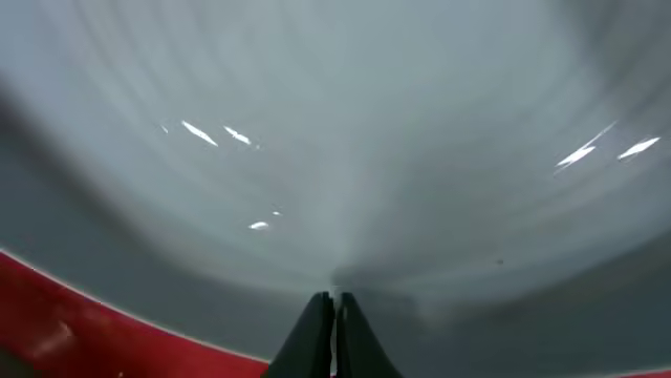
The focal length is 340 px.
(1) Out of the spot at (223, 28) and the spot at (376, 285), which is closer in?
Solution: The spot at (223, 28).
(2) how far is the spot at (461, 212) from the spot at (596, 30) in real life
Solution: 49 mm.
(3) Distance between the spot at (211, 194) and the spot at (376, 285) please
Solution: 58 mm.
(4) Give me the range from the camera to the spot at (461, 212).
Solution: 92 mm.
